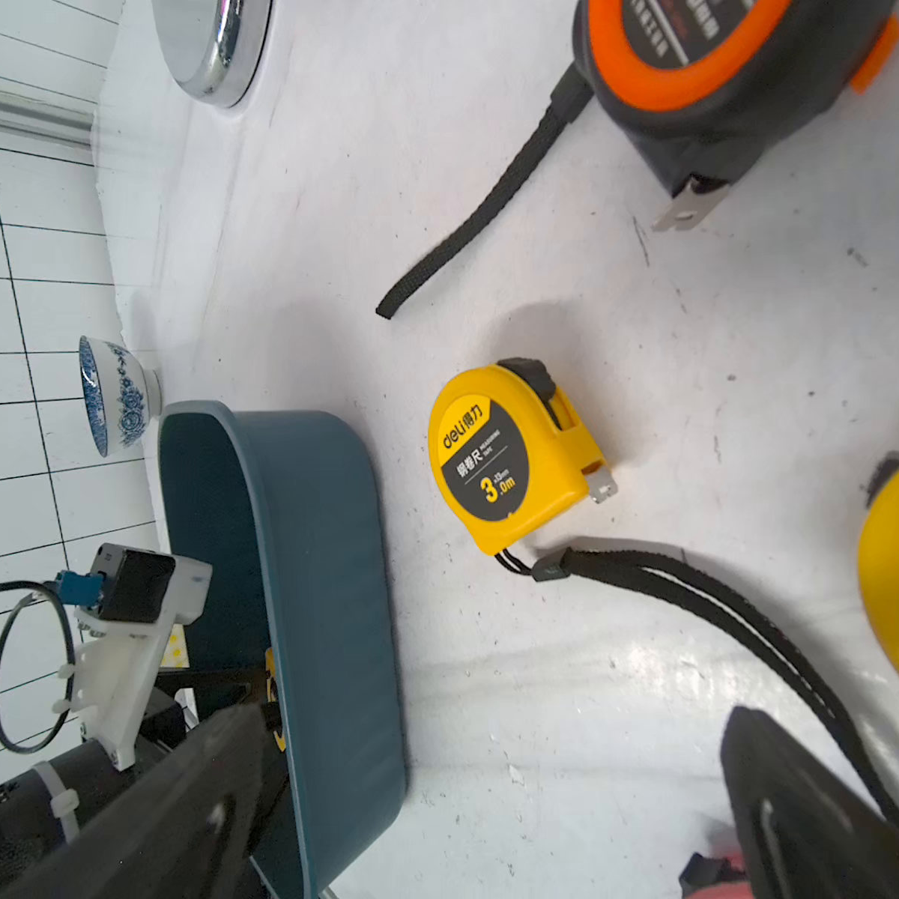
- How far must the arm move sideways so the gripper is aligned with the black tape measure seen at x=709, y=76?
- right: 3.9 centimetres
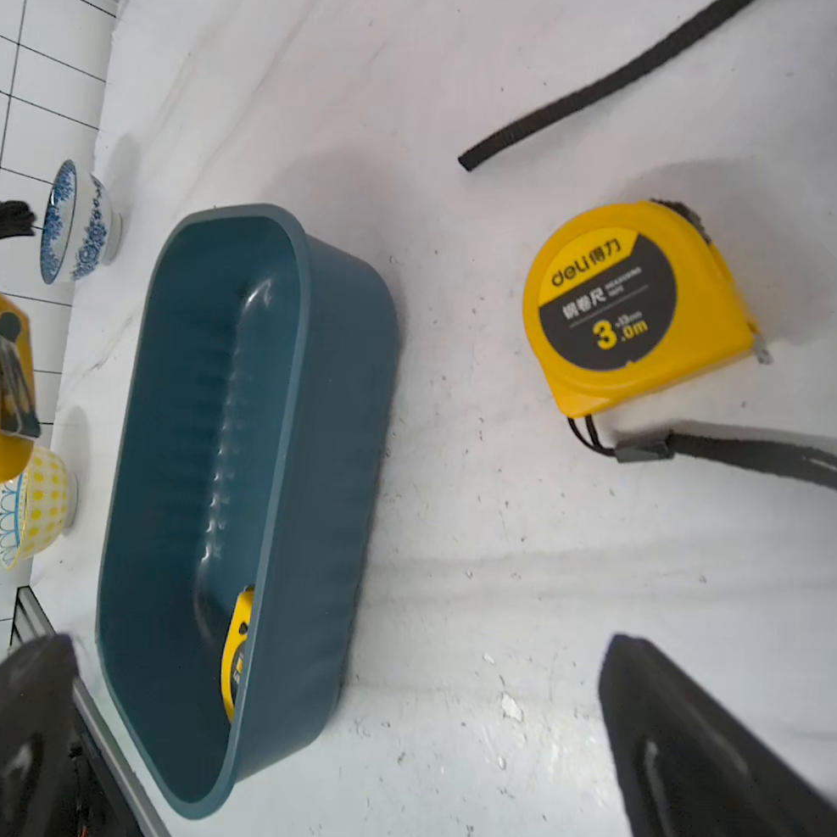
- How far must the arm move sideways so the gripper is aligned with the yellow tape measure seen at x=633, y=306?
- right: 8.3 centimetres
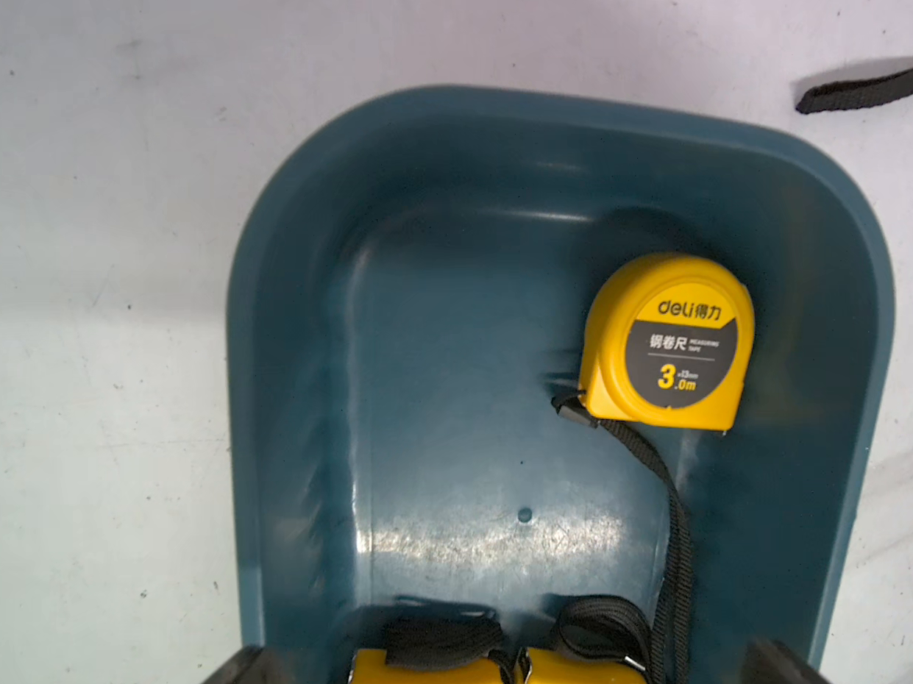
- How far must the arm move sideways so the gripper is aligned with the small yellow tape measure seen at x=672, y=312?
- right: 5.6 centimetres
